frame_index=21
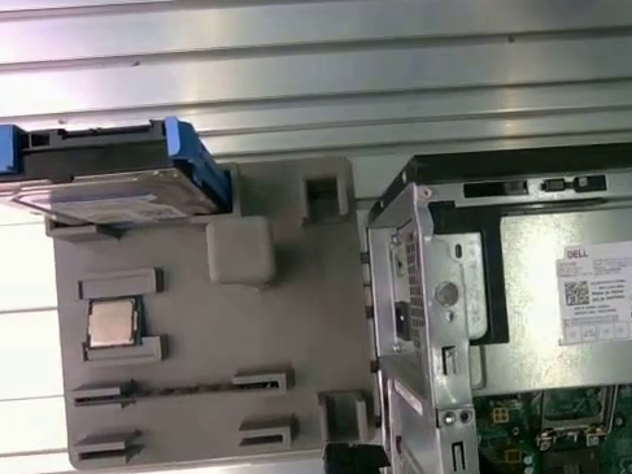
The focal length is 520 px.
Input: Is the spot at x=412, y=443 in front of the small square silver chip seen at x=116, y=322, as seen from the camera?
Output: yes
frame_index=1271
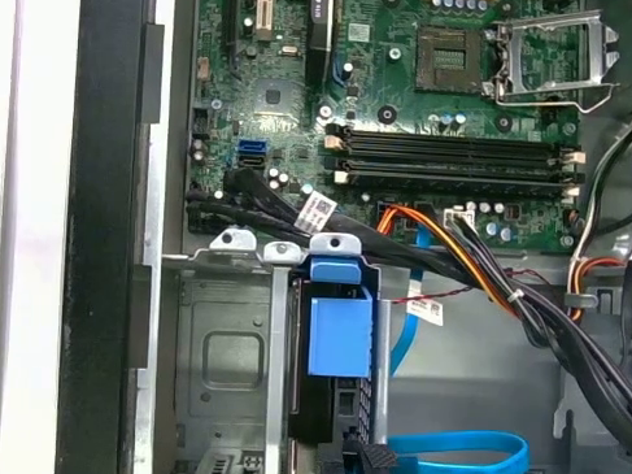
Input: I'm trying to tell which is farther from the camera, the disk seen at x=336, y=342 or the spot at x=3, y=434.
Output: the spot at x=3, y=434
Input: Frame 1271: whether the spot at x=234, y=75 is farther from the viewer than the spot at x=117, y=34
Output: yes
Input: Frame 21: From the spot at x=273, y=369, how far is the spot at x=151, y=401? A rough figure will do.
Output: 9 cm
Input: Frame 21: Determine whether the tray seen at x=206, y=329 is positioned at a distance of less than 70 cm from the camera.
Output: yes
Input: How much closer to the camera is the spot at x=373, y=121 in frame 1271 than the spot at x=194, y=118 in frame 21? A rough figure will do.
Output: 6 cm
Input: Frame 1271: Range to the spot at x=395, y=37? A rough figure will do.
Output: 33 cm
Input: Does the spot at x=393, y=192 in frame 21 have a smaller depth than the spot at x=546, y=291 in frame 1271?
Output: yes
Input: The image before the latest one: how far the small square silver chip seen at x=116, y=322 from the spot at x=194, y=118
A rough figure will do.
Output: 16 cm
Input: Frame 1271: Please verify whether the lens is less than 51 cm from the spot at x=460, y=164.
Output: yes
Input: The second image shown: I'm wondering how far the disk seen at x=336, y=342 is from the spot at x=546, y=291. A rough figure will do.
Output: 21 cm
